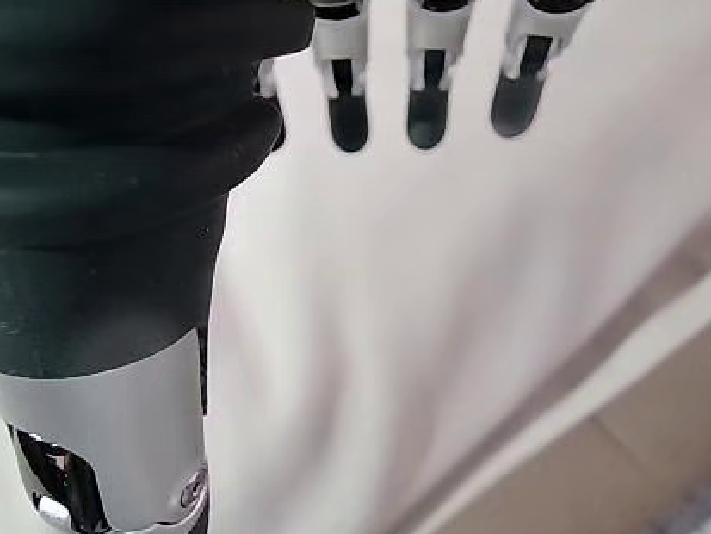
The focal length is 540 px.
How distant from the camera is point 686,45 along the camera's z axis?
291 mm

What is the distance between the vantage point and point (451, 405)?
0.316 meters

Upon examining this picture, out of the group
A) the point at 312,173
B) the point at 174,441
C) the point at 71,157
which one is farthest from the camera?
the point at 312,173

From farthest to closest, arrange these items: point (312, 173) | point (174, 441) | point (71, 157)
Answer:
point (312, 173), point (174, 441), point (71, 157)

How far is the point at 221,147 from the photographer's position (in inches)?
2.40

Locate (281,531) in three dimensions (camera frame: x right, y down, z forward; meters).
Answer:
(-0.041, 0.146, 0.297)

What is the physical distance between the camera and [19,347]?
0.060m

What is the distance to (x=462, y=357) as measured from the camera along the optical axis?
309mm

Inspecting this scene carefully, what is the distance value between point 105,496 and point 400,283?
22.3 centimetres

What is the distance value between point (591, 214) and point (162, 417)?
288 millimetres

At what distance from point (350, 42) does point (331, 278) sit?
0.153 metres

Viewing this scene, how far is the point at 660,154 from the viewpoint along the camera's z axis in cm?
30.8

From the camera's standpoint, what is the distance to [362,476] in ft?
0.999

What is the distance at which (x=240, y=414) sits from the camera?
27.9 cm

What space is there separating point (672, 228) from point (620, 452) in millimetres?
152

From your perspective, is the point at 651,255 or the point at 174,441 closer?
the point at 174,441

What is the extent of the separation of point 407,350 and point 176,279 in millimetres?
242

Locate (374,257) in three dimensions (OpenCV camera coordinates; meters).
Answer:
(0.010, -0.005, 0.283)

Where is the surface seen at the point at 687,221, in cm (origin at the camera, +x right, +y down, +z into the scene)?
(20.3, -2.8, 33.7)

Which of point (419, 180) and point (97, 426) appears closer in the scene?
point (97, 426)

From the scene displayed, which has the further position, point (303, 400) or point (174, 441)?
point (303, 400)

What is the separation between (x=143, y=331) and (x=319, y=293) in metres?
0.216

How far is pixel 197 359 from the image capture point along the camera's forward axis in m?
0.074
